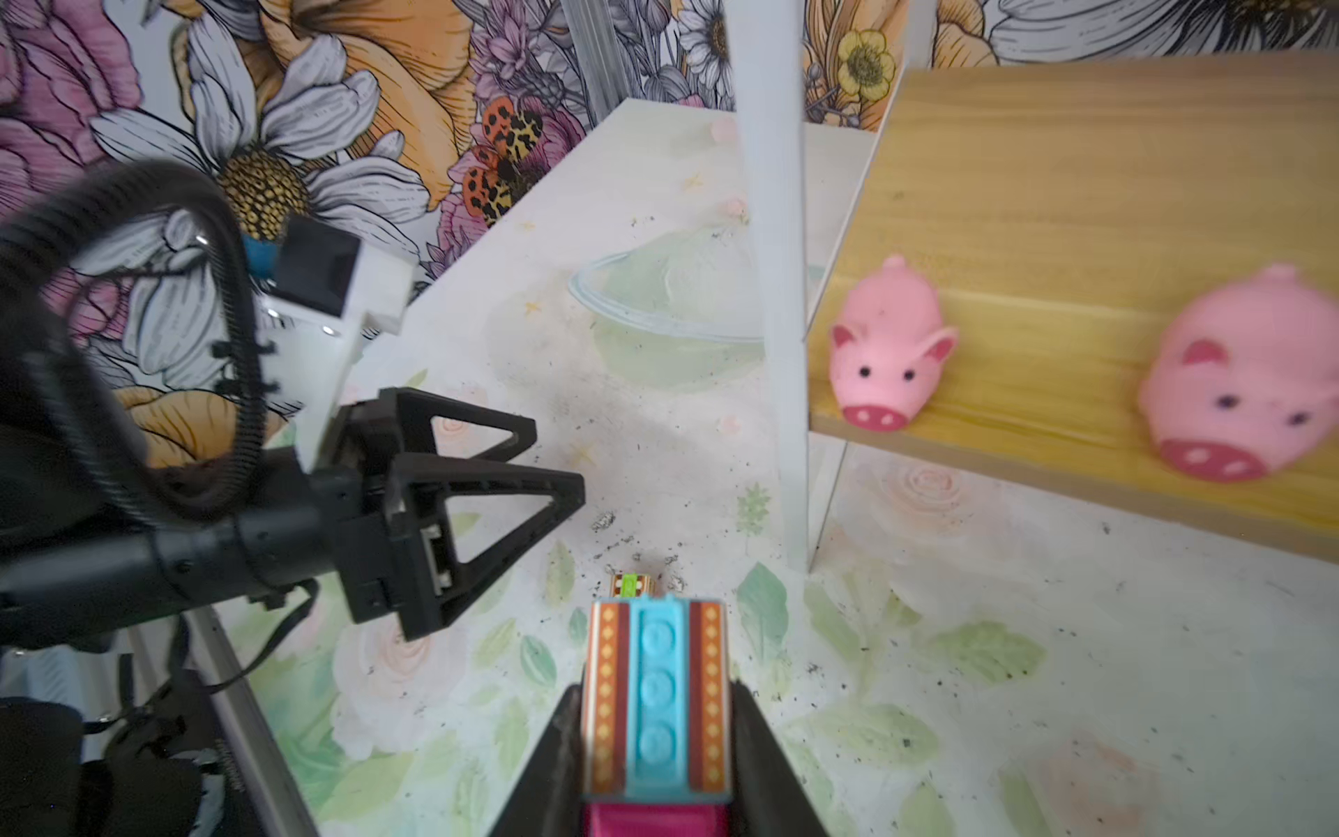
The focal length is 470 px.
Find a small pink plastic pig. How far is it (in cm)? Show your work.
Position in the image: (895, 344)
Edges: (837, 321), (941, 371)
Apparent size = sqrt((941 - 837)**2 + (371 - 321)**2) = 115 px
Real size ~ 3.1 cm
Distance from the camera = focal length * real size / apparent size = 470 * 3.1 / 115 = 12.7 cm
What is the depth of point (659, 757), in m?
0.074
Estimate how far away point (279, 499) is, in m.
0.187
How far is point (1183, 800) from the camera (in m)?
0.205
